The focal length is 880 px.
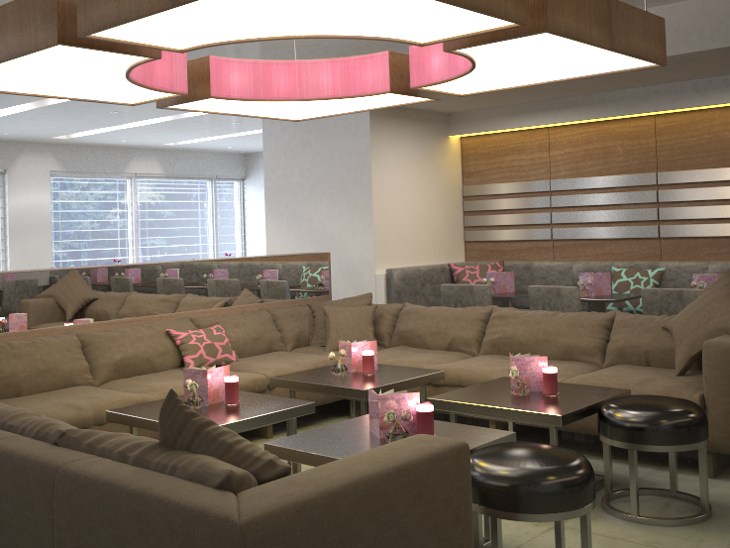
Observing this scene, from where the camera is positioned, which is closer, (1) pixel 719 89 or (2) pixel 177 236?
(1) pixel 719 89

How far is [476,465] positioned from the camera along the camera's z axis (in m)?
2.85

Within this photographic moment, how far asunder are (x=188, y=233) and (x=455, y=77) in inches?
401

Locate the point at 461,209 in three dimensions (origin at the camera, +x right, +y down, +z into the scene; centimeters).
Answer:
(87, -59, 796)

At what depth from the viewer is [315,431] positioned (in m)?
3.39

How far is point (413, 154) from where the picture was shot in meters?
7.41

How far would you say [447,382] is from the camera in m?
4.95

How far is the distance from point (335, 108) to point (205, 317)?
153 cm

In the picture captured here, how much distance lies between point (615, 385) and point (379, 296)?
2902mm

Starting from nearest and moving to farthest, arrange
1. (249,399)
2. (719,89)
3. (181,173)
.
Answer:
1. (249,399)
2. (719,89)
3. (181,173)

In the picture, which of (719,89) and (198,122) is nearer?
(719,89)

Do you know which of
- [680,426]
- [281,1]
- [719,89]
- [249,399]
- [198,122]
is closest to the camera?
[281,1]

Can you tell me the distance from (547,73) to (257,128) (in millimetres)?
7163

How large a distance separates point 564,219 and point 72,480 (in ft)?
19.1

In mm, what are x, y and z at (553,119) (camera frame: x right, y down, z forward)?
(1532, -1262, 7148)

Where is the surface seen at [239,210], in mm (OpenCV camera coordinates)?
(-2125, -1069, 14667)

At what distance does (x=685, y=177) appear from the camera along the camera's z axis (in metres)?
6.67

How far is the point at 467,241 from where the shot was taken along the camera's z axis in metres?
7.99

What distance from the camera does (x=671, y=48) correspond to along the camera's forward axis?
17.7ft

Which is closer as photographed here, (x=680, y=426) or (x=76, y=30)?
(x=76, y=30)

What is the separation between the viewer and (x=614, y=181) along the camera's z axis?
7.03 m

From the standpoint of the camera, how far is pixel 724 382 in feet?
13.1

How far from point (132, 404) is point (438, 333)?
2064 millimetres
